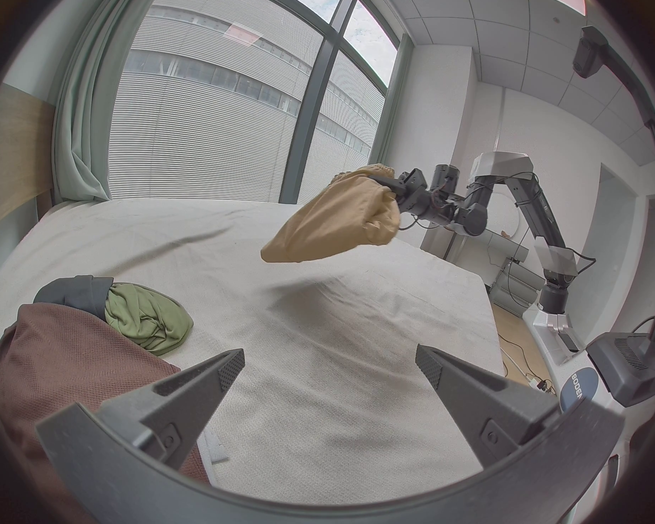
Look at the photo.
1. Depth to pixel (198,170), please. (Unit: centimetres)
89.6 centimetres.
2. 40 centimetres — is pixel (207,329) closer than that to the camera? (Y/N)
Y.
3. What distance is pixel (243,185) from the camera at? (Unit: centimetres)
117.4 centimetres.
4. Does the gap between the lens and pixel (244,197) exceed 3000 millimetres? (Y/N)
N.
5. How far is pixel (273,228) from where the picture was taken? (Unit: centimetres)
71.7 centimetres.
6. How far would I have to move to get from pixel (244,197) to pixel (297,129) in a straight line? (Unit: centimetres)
69.9 centimetres.
